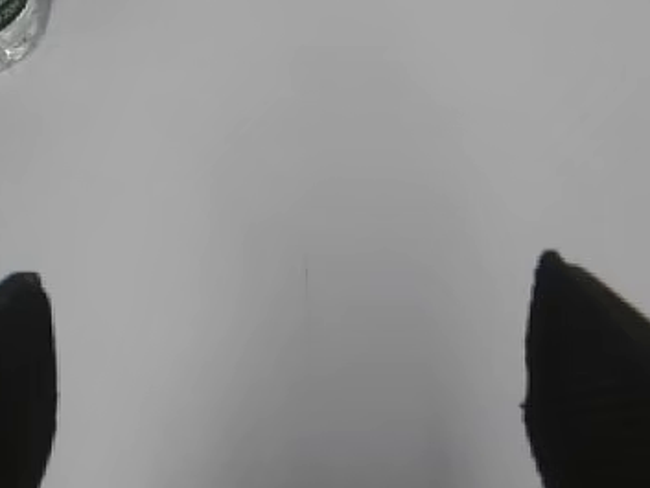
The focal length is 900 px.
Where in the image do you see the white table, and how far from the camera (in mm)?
(407,2), 439 mm

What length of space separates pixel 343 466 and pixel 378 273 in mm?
77

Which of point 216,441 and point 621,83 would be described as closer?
point 216,441

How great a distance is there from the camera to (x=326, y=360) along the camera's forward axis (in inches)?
13.73

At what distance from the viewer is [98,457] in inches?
12.92

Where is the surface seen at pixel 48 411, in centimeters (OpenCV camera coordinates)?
(-3.5, 2.1, 11.9)

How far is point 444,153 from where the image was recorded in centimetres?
39.6

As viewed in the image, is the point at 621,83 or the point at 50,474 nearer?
the point at 50,474

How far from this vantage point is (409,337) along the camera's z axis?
354 mm

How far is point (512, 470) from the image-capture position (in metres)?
0.33

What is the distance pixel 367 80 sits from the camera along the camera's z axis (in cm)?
41.4

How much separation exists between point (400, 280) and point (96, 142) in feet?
0.48

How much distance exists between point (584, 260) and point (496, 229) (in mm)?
37

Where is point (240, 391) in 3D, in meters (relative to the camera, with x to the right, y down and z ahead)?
(-0.031, 0.054, 0.342)

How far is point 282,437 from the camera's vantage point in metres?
0.33

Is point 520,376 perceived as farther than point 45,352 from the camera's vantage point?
Yes

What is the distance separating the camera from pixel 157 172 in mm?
385
